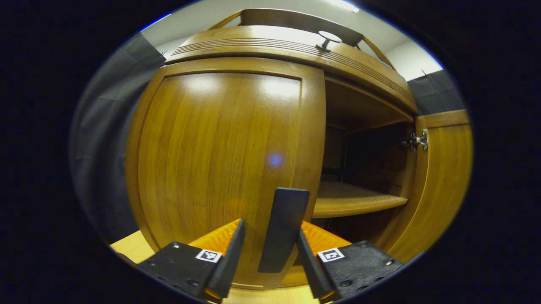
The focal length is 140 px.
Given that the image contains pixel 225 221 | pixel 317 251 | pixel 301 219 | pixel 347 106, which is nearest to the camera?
pixel 317 251

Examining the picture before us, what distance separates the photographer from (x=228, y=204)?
4.88 inches

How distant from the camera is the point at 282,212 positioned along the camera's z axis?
0.331 feet

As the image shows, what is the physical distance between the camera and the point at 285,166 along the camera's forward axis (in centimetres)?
13.0

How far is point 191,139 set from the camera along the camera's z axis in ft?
0.401

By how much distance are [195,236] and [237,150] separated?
135mm

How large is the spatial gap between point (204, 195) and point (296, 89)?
16.3 centimetres

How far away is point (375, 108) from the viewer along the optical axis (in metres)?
0.203

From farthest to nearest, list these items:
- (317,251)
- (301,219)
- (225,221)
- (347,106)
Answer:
(347,106)
(225,221)
(301,219)
(317,251)

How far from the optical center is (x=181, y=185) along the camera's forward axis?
12.0cm

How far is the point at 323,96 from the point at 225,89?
11.2cm

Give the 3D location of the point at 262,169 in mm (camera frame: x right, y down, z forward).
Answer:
(-6, 16, 128)

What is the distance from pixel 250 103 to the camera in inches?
5.04

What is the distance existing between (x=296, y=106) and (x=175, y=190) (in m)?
0.170

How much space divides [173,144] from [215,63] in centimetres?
12.2

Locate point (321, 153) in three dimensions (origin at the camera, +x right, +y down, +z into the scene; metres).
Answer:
(0.055, 0.000, 0.133)

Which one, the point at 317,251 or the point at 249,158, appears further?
the point at 249,158

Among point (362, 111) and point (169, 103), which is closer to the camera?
point (169, 103)

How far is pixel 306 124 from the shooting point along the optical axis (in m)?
0.133

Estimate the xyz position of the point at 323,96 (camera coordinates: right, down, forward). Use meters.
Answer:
(0.063, -0.077, 0.136)

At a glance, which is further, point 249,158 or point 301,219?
point 249,158

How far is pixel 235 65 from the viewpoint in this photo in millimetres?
125

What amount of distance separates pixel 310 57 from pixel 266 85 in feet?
0.288
